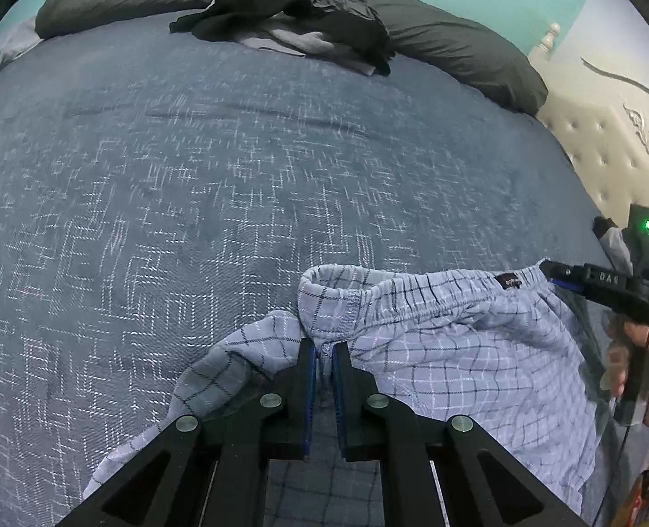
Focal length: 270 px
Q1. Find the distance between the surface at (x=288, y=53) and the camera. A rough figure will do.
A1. Approx. 0.32m.

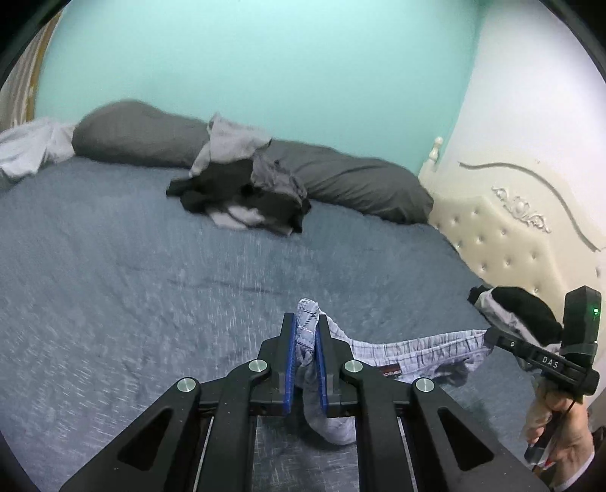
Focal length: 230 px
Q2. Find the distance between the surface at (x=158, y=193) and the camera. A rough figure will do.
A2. Approx. 0.58m.

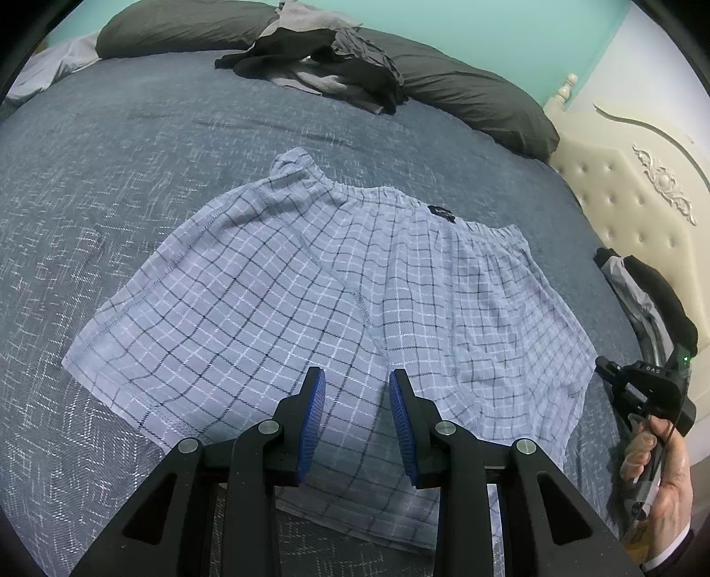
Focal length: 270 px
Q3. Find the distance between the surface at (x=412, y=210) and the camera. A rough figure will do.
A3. Approx. 0.22m.

